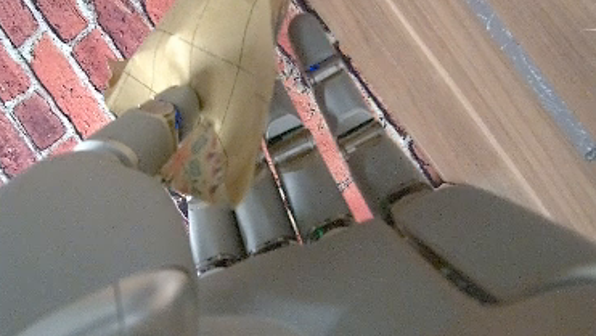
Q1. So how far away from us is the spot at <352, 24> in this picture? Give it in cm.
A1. About 52.4 centimeters.

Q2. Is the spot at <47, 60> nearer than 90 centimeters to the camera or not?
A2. Yes.

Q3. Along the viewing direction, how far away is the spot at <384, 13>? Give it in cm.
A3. About 44.6 centimeters.

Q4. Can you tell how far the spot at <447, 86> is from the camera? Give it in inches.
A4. About 17.8 inches.

